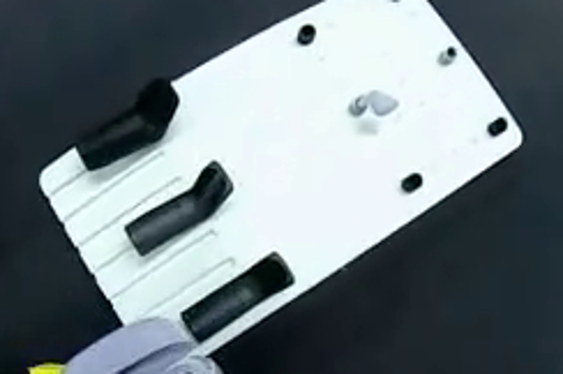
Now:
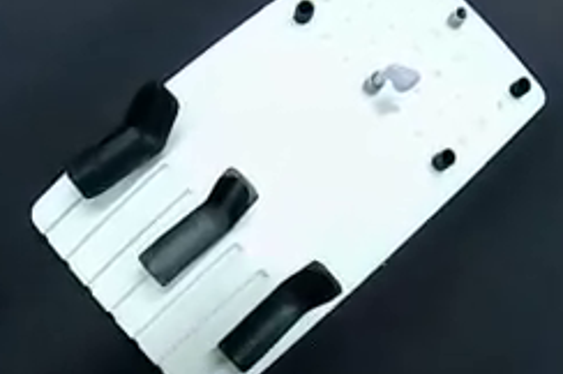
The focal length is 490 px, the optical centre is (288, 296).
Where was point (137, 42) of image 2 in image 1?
[155, 42]
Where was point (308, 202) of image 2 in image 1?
[283, 200]
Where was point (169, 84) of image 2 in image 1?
[175, 82]
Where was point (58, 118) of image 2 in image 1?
[77, 98]
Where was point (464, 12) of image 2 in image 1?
[456, 52]
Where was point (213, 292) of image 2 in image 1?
[186, 269]
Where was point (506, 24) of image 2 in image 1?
[495, 67]
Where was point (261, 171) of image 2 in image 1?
[243, 171]
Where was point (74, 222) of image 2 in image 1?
[76, 191]
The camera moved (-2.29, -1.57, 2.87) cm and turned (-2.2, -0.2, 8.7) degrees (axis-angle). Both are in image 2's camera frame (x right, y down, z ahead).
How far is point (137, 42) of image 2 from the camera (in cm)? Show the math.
Match in image 1: (155, 42)
Lens distortion: too large to triangulate
Depth ≈ 25.7 cm
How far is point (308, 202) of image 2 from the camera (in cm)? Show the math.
Match in image 1: (283, 200)
Lens distortion: small
Without the rotation = (283, 200) rotated by (2.2, 0.2, -8.7) degrees = (269, 182)
Parallax in x = 269 - 308 = -39 px
Pixels from centre = 269 - 288 = -19 px
Depth = (focal length * move right - pixels from centre * move ahead) / parallax = (490 * (-2.29) - (-19) * 2.87) / (-39) = (-1122.1 - (-54.53)) / (-39) = -1067.57 / (-39) = 27.4 cm
